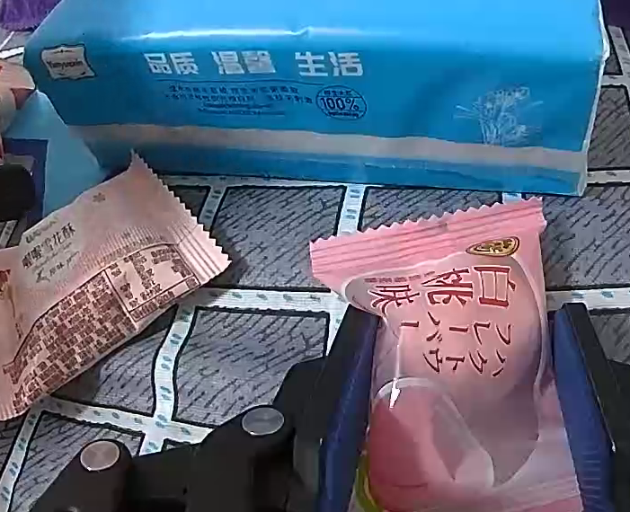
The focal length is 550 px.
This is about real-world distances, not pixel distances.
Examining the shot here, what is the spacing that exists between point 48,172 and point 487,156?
6.15 inches

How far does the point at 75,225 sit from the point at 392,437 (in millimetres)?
102

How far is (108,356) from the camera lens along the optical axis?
0.142 metres

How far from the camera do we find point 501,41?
0.095 m

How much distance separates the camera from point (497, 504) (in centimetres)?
9.3

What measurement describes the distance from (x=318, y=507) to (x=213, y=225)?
0.330 feet

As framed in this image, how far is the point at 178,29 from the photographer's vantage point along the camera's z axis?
119mm

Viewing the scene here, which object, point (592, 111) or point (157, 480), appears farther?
point (592, 111)

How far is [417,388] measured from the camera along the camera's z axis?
10.0 cm

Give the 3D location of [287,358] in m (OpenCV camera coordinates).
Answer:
(-0.007, 0.024, 0.131)

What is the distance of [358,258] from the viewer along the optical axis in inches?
4.80

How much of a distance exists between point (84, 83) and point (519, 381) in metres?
0.132

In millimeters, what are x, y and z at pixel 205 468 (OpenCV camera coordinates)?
(-17, 30, 74)

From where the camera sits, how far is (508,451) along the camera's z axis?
0.094 metres

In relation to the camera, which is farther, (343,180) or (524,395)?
(343,180)

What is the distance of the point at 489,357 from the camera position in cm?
10.0

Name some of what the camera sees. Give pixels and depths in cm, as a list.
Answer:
- pink peach pack [457, 375]: 10.0 cm

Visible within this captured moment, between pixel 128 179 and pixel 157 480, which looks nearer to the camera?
pixel 157 480
